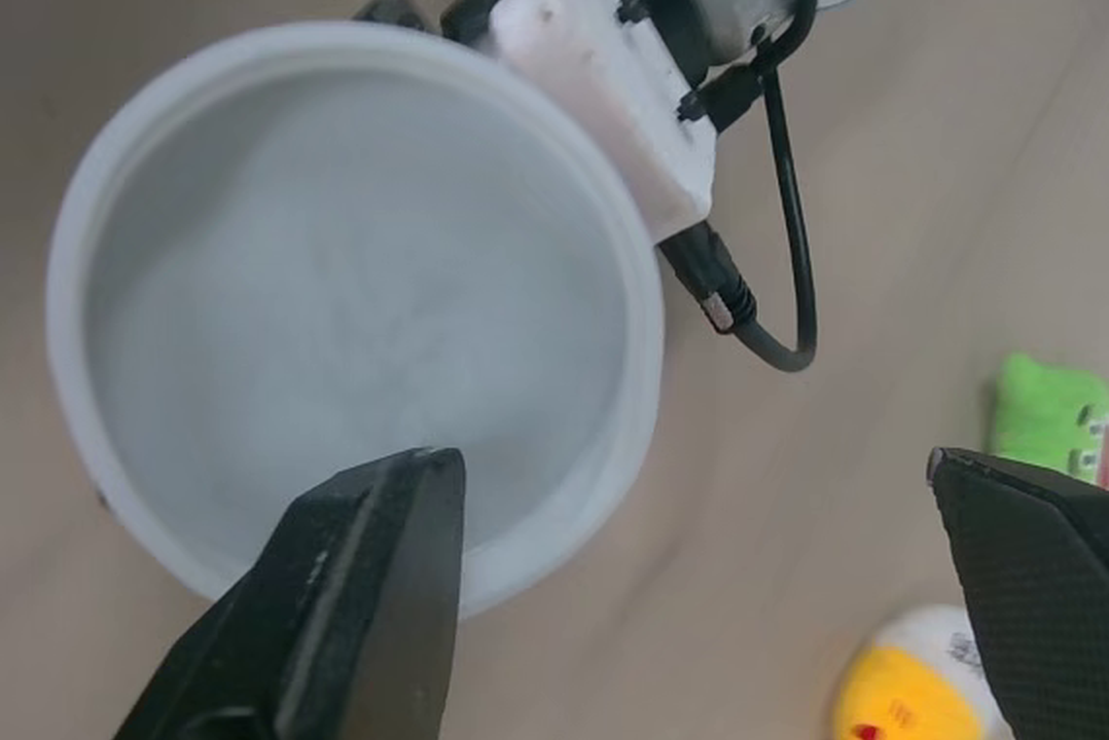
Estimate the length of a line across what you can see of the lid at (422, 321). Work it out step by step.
Physical size: about 6.7 cm
Edge pixels: (47, 290), (662, 342)
Apparent size = sqrt((662 - 47)^2 + (342 - 290)^2) = 617 px
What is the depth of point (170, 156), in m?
0.08
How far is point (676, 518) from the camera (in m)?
0.28
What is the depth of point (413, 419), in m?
0.10
